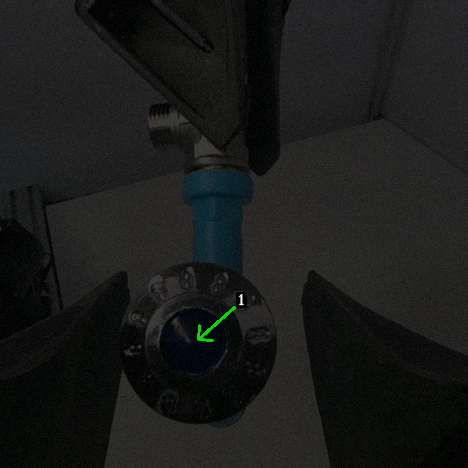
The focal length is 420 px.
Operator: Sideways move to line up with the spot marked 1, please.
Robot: 4 mm to the left
